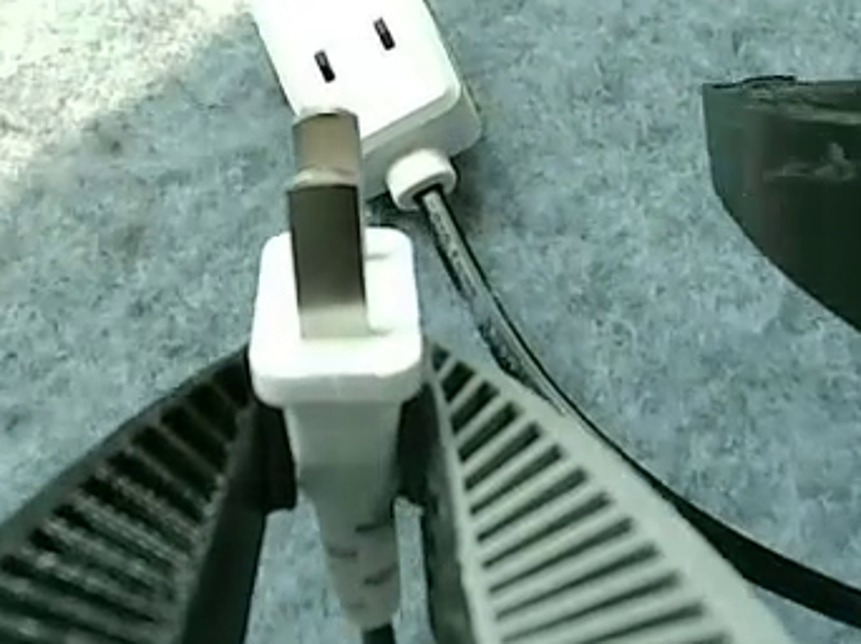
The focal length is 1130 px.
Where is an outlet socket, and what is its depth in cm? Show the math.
Pixel: (363, 44)
Edges: (282, 92), (431, 18)
Apparent size = √((431 - 282)² + (92 - 18)²) = 166 px
Real size ≈ 3.0 cm
Distance = focal length · real size / apparent size = 1130 · 3.0 / 166 = 20.4 cm
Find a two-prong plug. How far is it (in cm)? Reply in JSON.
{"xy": [331, 310], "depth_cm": 10.3}
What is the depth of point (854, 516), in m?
0.18
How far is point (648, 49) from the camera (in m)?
0.23
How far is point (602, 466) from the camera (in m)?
0.10
